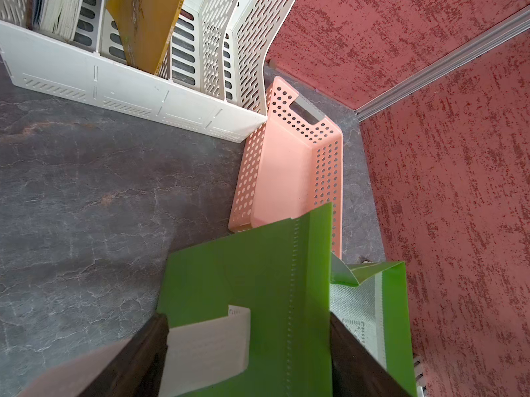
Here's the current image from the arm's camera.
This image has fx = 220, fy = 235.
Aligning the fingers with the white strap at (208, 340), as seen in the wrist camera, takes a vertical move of 17 mm down.
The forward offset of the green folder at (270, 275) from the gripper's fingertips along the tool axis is 36 mm.
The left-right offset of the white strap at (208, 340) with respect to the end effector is 16 mm left.
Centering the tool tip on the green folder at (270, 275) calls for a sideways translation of 17 mm right.
